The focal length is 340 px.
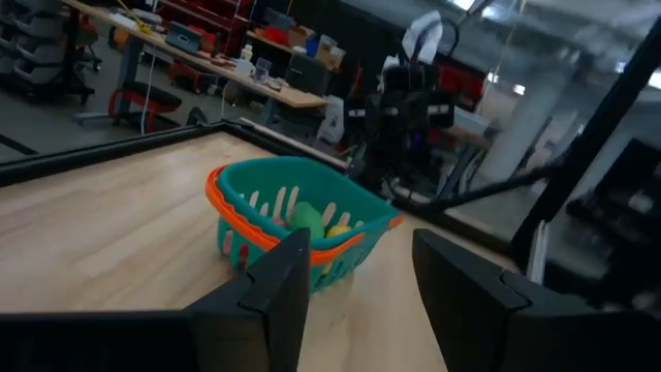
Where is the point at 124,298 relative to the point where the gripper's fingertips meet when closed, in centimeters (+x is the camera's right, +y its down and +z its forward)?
(-18.7, 7.3, 17.2)

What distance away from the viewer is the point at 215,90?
4.117 metres

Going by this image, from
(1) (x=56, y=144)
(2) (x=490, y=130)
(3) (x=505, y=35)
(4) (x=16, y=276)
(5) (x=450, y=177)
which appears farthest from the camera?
(3) (x=505, y=35)

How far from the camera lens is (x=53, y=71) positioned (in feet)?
8.483

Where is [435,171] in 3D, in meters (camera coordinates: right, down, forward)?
(0.928, -0.166, 3.034)

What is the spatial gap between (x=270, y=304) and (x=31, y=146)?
269.4cm

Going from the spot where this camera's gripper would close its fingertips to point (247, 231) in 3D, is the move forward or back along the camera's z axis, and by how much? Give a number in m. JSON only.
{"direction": "forward", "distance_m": 0.190}

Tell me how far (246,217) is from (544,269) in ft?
2.314

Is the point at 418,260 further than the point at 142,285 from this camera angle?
No

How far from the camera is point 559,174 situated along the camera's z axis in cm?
68.0

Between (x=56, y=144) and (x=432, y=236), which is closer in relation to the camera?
(x=432, y=236)

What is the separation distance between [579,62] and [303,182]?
5.002m

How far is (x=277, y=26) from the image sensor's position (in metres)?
4.330

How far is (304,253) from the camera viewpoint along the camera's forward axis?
88 mm

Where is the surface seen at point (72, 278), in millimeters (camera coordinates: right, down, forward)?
(-219, 75, 278)

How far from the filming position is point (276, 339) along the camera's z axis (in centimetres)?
6.4

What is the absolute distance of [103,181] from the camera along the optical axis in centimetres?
41.9

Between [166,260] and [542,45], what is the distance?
5.118 m

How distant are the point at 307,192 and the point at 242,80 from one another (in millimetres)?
1875

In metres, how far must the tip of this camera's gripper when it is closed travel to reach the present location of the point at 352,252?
0.258

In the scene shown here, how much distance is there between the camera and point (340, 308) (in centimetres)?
37.9

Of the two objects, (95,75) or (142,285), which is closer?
(142,285)

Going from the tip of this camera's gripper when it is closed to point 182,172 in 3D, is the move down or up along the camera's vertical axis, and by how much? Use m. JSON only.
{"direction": "up", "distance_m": 0.046}

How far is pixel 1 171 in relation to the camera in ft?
1.120

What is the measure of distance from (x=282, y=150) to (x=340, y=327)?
1.697 ft

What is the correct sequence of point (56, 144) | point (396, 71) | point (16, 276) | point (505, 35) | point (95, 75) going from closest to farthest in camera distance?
point (16, 276) → point (396, 71) → point (56, 144) → point (95, 75) → point (505, 35)

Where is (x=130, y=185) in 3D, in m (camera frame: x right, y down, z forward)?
(-0.265, -0.005, 0.435)
